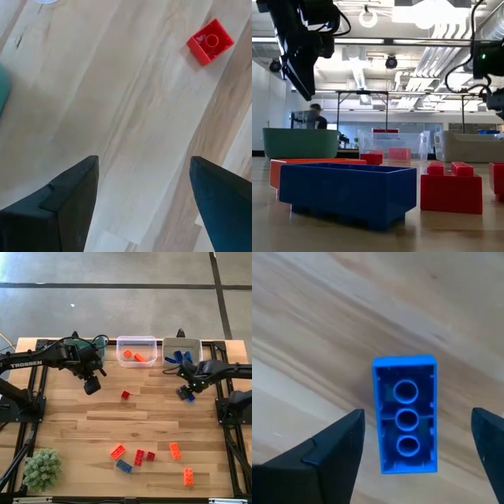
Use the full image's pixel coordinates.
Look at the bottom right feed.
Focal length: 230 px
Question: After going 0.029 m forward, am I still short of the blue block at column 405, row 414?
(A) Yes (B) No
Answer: B

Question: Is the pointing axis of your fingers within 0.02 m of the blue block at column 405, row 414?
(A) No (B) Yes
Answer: B

